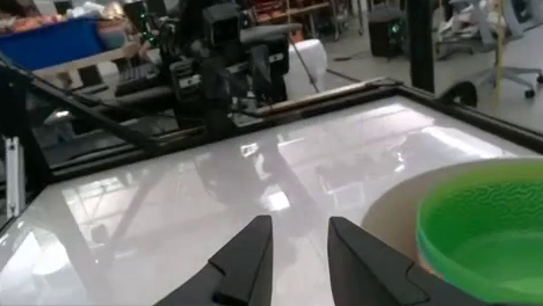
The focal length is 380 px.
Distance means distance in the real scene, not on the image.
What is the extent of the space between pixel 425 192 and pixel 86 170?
742 mm

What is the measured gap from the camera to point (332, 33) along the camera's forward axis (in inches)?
203.86

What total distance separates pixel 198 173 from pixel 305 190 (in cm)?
22.5

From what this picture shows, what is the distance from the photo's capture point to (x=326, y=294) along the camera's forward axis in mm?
352

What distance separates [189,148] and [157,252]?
15.37 inches

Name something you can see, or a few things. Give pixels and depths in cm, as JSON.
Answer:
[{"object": "bright-green bowl", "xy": [519, 242], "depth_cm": 24.9}]

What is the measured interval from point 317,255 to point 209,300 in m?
0.363

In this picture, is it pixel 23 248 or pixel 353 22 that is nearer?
pixel 23 248

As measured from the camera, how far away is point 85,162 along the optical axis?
0.809 m

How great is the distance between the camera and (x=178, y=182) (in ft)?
2.140

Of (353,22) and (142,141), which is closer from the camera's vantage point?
(142,141)

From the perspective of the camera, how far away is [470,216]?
255 millimetres

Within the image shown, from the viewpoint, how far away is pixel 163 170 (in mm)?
718

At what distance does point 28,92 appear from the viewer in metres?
0.700

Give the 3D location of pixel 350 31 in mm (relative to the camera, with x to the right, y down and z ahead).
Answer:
(1090, -1671, 5295)

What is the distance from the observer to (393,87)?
2.889ft

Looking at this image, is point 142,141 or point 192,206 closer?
point 192,206

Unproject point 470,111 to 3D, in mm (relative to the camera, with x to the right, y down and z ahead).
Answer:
(339, -70, 655)
